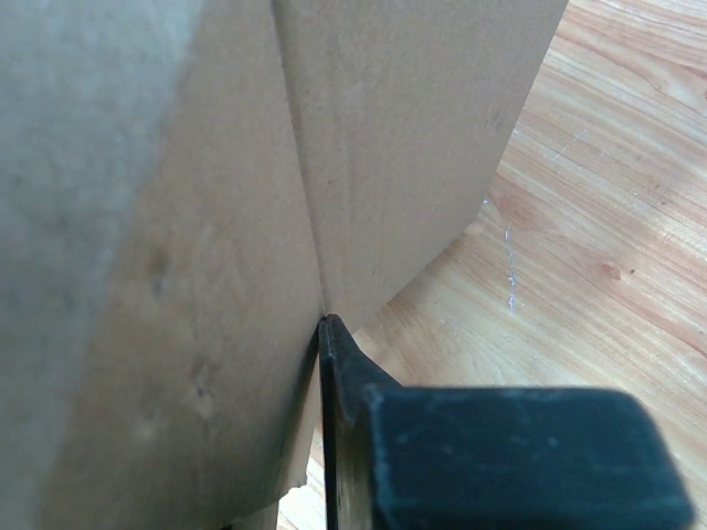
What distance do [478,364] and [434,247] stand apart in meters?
0.06

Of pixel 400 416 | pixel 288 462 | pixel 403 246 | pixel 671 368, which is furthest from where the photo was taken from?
pixel 671 368

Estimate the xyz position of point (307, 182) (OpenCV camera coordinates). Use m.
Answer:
(-0.009, -0.016, 0.090)

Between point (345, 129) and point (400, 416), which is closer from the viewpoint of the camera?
point (400, 416)

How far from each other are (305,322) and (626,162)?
194mm

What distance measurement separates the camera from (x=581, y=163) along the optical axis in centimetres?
23.4

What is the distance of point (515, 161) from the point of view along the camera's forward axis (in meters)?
0.24

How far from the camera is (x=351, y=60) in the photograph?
0.08 m

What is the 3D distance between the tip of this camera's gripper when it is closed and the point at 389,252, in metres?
0.04

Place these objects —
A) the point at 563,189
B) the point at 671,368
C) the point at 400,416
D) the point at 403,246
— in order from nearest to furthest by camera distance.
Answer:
the point at 400,416 → the point at 403,246 → the point at 671,368 → the point at 563,189

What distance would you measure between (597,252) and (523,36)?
4.55 inches

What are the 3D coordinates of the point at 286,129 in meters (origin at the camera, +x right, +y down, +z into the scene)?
(-0.011, -0.022, 0.077)

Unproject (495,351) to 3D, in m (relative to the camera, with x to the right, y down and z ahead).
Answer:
(0.064, 0.039, 0.220)

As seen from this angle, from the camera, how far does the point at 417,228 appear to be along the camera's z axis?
164 mm

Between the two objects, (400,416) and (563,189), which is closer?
(400,416)

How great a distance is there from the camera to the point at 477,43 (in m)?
0.12

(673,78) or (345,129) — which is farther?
(673,78)

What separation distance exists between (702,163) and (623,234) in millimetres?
48

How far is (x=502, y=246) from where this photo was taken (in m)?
0.23

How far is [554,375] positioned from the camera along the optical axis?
213 mm

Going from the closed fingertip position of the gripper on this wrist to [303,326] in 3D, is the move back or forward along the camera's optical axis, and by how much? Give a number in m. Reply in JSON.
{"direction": "back", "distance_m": 0.037}

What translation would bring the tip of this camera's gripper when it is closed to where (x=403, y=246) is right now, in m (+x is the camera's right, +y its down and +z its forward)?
(0.033, -0.023, 0.016)

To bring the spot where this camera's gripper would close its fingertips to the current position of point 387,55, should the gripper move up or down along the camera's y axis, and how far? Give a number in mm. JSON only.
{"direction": "up", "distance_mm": 58}

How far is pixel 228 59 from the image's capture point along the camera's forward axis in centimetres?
6.0

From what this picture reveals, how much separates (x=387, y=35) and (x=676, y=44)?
0.736 ft

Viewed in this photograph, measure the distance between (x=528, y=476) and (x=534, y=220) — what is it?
216 mm

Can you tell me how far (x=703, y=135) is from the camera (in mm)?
228
